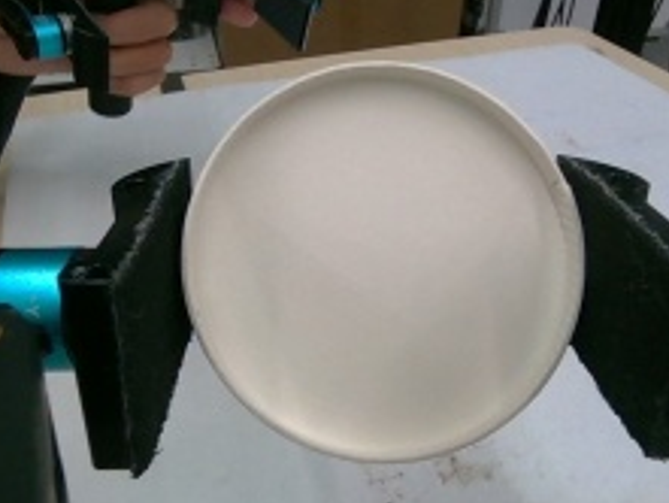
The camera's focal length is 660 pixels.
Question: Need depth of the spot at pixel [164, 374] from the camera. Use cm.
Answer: Somewhere near 9.1 cm.

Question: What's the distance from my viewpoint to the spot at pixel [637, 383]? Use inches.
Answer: Estimated at 3.3 in.

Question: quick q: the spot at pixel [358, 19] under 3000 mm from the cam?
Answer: yes

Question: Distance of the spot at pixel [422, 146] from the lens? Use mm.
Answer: The depth is 95 mm.

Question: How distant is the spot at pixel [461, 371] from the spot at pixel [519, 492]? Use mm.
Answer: Around 177 mm, point to point.

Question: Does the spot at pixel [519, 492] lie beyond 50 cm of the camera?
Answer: no

